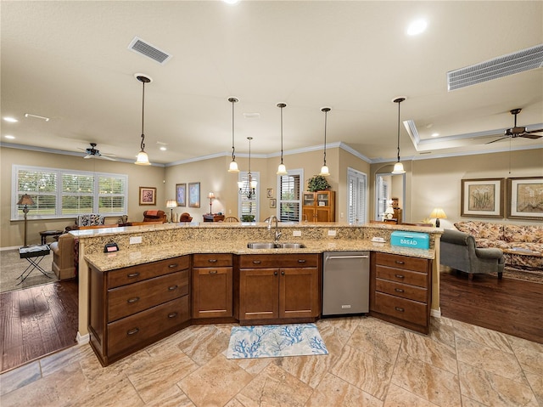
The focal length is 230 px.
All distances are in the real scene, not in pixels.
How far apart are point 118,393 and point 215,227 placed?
1.86 m

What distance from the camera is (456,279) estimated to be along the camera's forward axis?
434cm

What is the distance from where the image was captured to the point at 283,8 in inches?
69.7

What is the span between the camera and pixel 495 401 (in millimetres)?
1702

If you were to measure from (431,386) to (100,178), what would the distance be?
9958 millimetres

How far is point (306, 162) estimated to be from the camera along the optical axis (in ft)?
21.0

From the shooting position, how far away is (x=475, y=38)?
2.05 metres

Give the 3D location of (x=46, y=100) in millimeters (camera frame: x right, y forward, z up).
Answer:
(-3478, 3492, 1585)

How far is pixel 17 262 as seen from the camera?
16.6ft

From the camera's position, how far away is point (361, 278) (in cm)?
282

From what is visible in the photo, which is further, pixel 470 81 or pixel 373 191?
pixel 373 191

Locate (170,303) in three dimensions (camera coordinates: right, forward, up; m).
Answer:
(-1.09, 2.43, -1.07)

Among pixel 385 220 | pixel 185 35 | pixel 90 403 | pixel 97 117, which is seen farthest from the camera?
pixel 385 220

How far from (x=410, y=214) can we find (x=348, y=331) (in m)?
6.08

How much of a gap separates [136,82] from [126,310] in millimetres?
2714

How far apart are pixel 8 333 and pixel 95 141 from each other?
5.01 metres

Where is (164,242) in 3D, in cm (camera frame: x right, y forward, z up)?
(-141, 297, -51)

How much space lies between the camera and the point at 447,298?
3.48 meters

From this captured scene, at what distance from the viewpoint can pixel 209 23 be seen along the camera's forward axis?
1.93 meters

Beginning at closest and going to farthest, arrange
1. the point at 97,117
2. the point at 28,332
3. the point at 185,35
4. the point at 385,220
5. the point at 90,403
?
the point at 90,403
the point at 185,35
the point at 28,332
the point at 97,117
the point at 385,220

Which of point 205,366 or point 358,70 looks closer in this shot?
point 205,366

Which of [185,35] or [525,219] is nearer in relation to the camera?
[185,35]

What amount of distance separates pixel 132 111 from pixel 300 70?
10.00 ft
